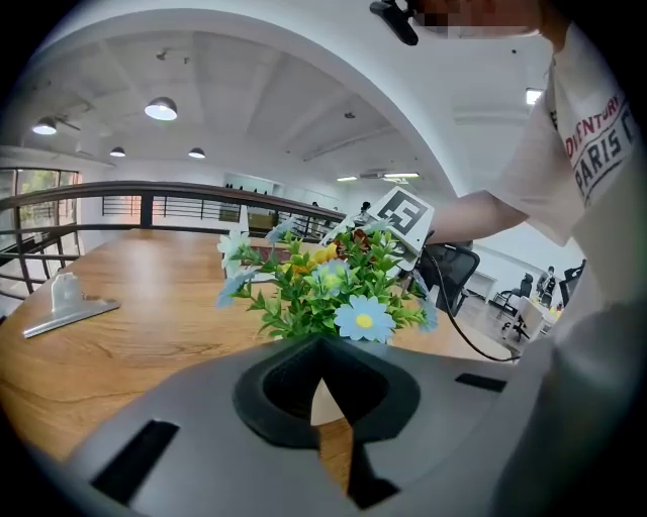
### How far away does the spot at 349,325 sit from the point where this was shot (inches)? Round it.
4 inches

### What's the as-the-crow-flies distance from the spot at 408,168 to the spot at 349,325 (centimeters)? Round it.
570 centimeters

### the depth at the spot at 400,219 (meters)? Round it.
0.19 meters

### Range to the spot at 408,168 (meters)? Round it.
4.07 meters

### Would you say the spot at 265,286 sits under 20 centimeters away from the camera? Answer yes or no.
No

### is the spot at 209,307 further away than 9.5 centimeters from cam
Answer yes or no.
Yes

